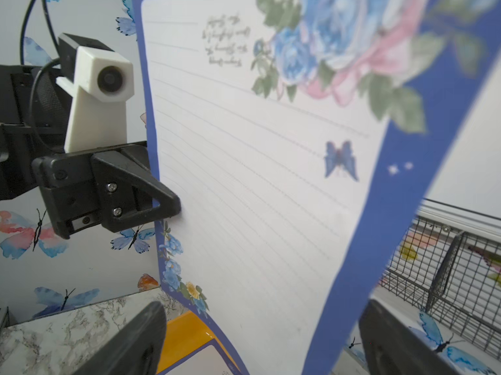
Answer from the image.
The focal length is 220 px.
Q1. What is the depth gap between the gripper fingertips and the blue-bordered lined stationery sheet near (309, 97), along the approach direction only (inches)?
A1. Roughly 0.8 in.

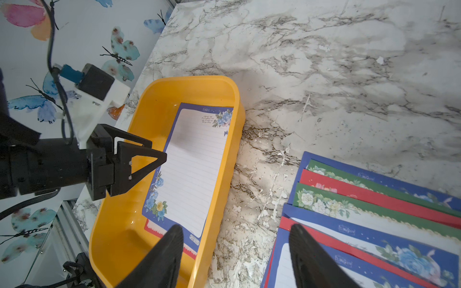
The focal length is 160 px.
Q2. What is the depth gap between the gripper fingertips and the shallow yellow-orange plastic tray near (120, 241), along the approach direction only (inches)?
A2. Roughly 5.7 in.

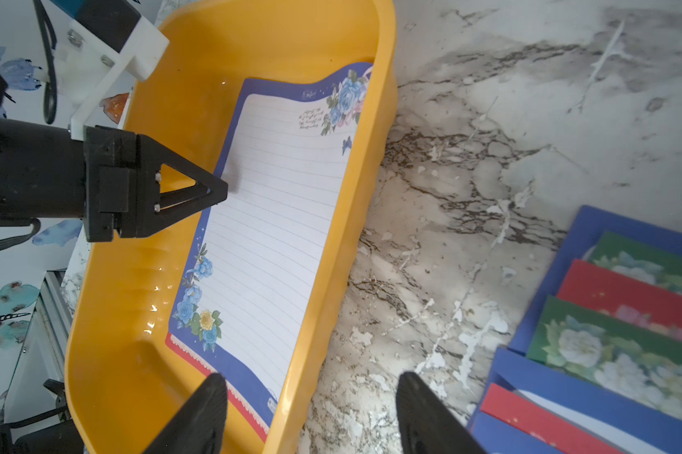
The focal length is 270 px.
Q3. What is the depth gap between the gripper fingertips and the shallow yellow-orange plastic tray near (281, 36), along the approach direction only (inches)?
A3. Roughly 7.3 in.

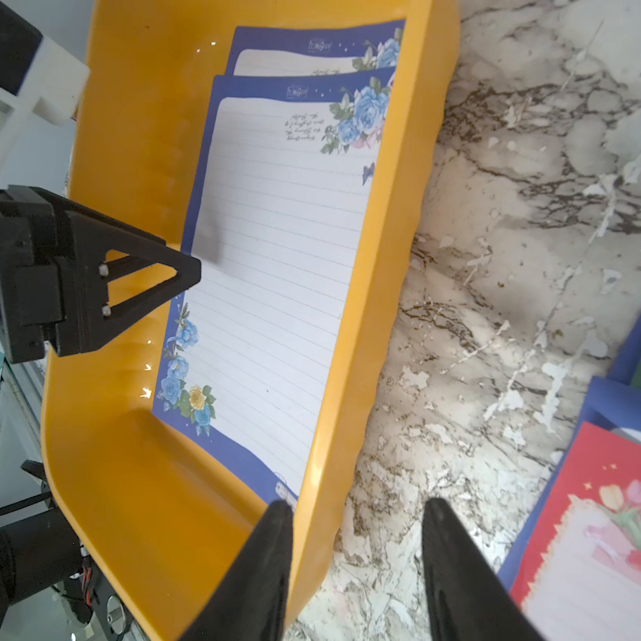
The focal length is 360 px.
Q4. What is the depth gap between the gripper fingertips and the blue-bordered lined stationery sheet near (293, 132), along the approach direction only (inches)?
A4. Roughly 7.3 in.

